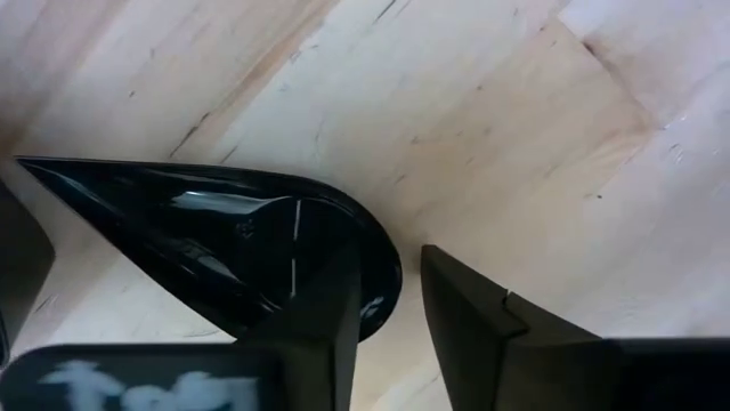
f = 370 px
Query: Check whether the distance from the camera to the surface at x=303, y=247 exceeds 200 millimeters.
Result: no
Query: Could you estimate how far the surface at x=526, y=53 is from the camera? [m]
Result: approx. 0.099 meters
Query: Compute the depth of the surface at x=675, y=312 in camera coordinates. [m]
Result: approx. 0.109 meters
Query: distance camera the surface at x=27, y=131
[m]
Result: approx. 0.107 meters
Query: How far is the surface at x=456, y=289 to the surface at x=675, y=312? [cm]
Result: approx. 8.2 centimeters
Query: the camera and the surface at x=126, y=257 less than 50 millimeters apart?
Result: no
